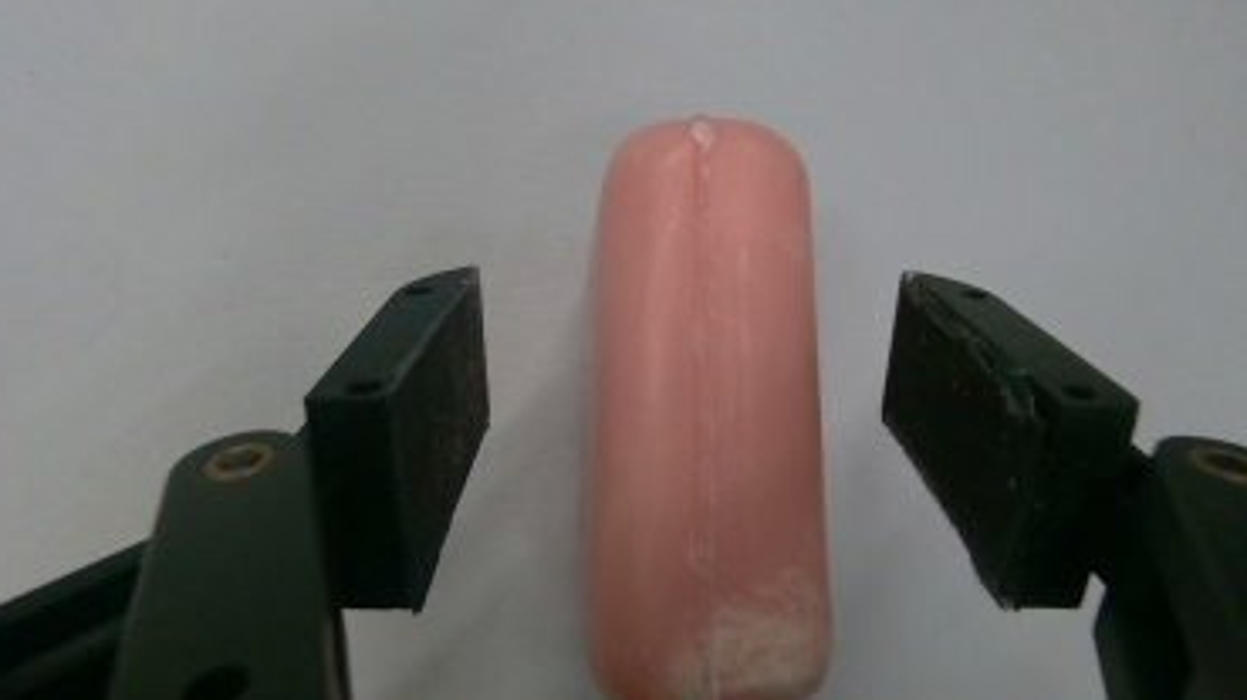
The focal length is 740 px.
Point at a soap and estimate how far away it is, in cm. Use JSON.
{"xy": [704, 502], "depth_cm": 8.3}
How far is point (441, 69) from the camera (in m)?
0.155
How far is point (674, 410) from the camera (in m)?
0.087
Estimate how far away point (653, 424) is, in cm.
8.7
